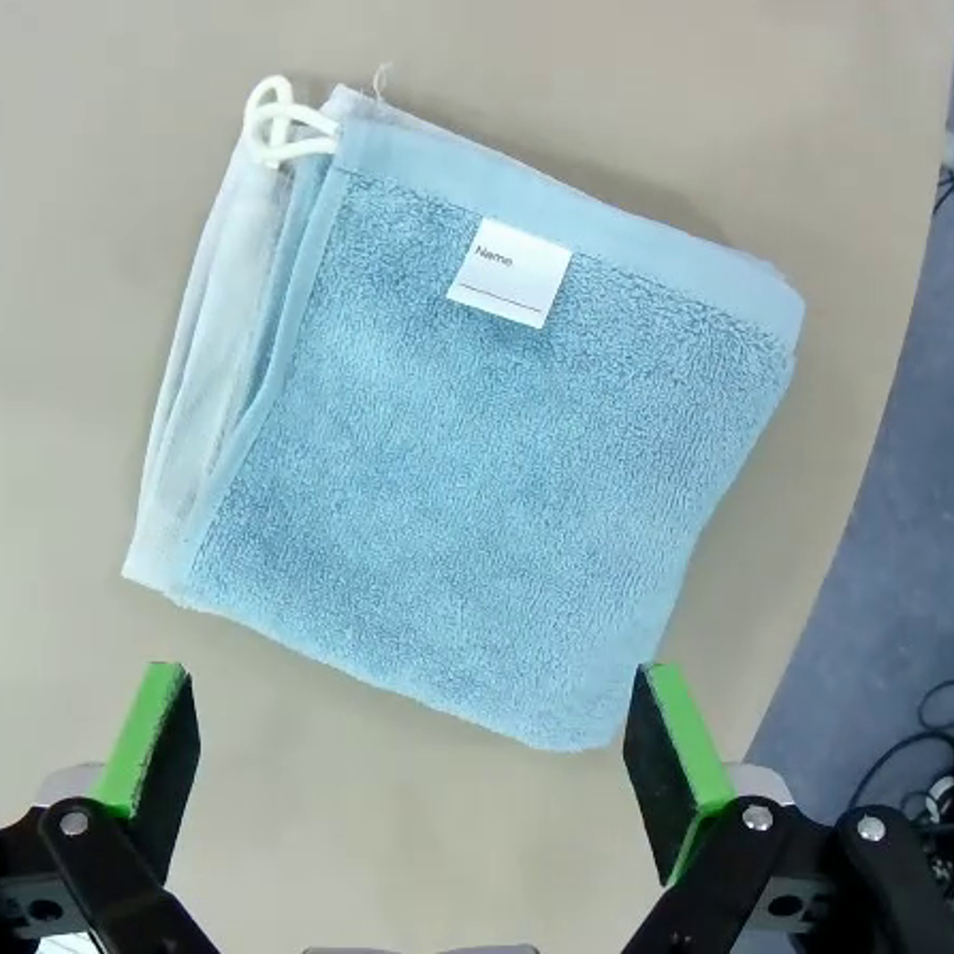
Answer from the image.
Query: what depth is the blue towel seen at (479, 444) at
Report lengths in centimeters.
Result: About 25.5 cm.
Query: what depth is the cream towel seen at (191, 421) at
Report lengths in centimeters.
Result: About 26.3 cm.
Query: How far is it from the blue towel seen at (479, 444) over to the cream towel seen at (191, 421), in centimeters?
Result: About 10.0 cm.
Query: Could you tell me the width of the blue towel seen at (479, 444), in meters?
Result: About 0.206 m.
